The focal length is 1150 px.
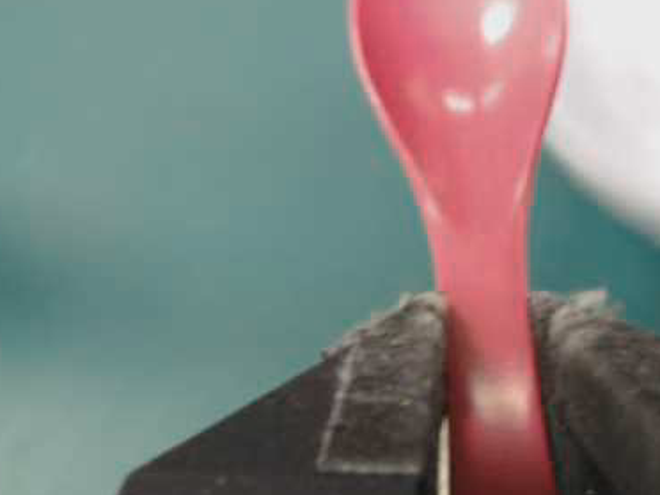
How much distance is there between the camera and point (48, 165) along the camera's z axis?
0.36 metres

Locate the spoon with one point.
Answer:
(460, 32)

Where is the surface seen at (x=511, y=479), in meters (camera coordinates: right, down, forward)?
(0.022, 0.028, 0.135)

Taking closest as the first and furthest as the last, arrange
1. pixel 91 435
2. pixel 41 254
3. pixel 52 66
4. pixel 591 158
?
1. pixel 591 158
2. pixel 91 435
3. pixel 41 254
4. pixel 52 66

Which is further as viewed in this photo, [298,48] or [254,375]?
[298,48]

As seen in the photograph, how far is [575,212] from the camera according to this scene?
32.5 cm

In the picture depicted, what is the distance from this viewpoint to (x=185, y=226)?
1.127 feet

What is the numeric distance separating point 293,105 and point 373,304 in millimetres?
75

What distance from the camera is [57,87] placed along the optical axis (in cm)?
37.8

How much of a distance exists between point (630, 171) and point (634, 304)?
38 millimetres

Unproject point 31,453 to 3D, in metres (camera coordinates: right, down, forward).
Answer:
(-0.080, 0.055, 0.314)

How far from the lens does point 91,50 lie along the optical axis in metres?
0.38

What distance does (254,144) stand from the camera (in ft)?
1.16

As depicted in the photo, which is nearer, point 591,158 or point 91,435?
point 591,158

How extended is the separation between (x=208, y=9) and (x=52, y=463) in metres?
0.16

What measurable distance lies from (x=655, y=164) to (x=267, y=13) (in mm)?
143

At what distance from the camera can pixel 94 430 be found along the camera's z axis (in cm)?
31.4

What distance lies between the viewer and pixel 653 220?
0.840 feet
